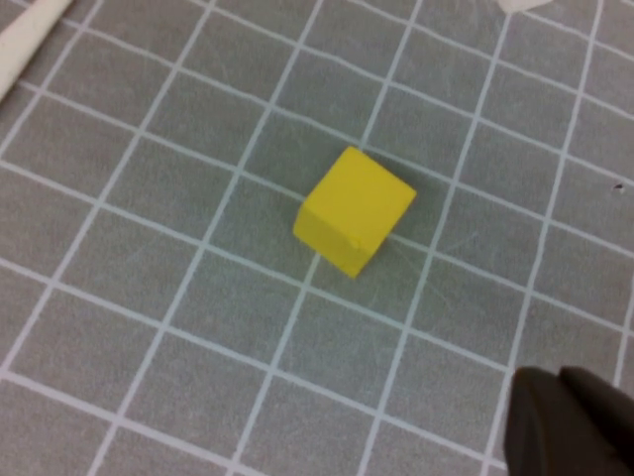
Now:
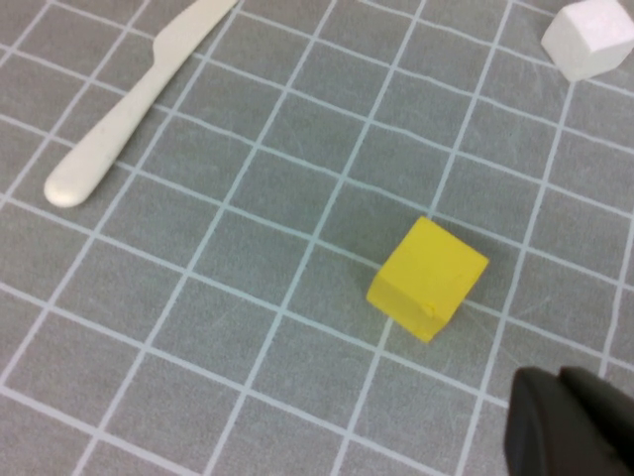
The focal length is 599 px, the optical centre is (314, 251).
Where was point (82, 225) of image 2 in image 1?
out of view
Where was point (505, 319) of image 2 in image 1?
[432, 254]
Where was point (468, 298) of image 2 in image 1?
[396, 233]
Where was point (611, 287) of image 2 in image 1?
[538, 222]
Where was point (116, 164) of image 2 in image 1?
[18, 83]
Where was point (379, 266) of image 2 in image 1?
[306, 198]
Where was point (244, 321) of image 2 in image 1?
[162, 256]
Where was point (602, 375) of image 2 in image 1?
[526, 310]
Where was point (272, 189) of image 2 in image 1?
[194, 116]
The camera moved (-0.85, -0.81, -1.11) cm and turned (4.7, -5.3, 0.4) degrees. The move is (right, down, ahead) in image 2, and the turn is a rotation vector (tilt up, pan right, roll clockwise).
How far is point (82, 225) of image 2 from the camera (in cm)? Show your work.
Match in image 1: out of view, so can't triangulate
Depth ≈ 27.7 cm
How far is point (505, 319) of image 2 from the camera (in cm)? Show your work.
Match in image 1: (432, 254)
Lens distortion: small
With the camera's turn undone = (432, 254) rotated by (-4.7, 5.3, -0.4) degrees = (492, 303)
Parallax in y = 303 − 319 = -16 px
Pixels from centre = 303 − 251 = 52 px
Depth = (focal length × move down − pixels from centre × move ahead) ÷ parallax = (599 × (-0.81) − 52 × (-1.11)) ÷ (-16) = (-485.19 − (-57.72)) ÷ (-16) = -427.47 ÷ (-16) = 26.7 cm
